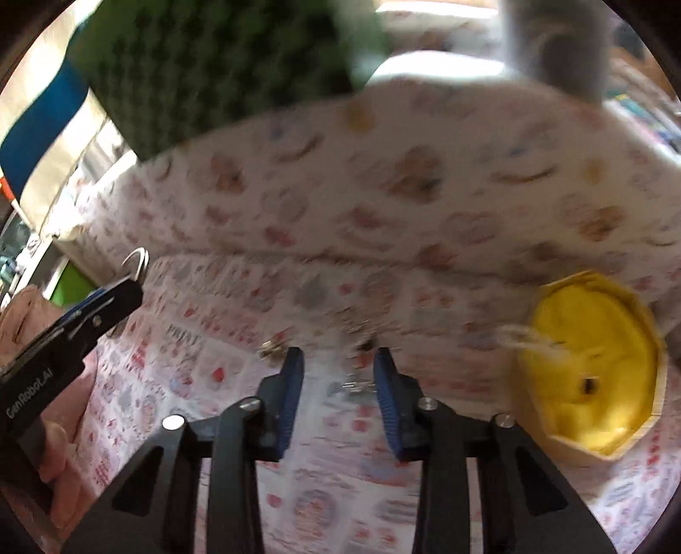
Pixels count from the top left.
Looking at this photo, what's the depth of the point at (159,139)? (in millimetres)
118
Looking at this photo, what's the depth of the point at (208,323)? (in millimetres)
214
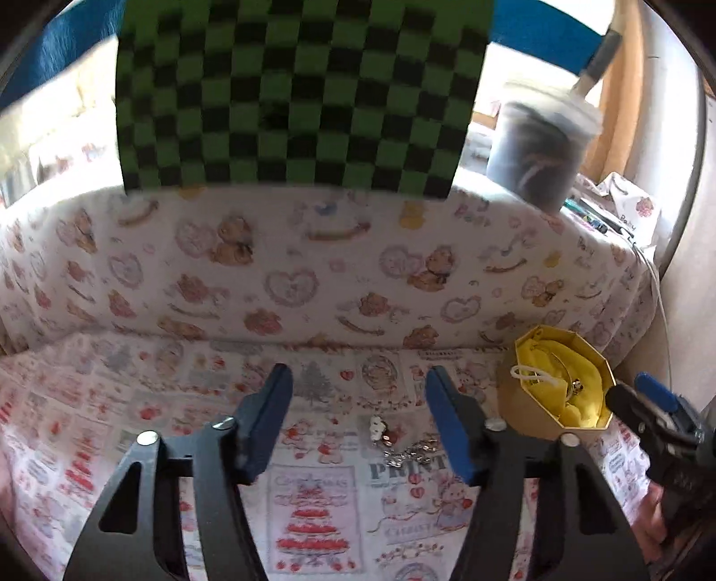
Looking at this photo, what's the depth of the point at (494,387)? (in millimetres)
216
Looking at this photo, what's the depth of the point at (279,485)? (in millimetres)
133
